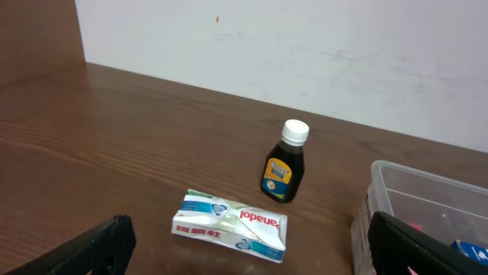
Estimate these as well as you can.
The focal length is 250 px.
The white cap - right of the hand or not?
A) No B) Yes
B
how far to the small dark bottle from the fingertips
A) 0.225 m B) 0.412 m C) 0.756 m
A
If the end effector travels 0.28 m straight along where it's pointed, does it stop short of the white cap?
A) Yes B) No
B
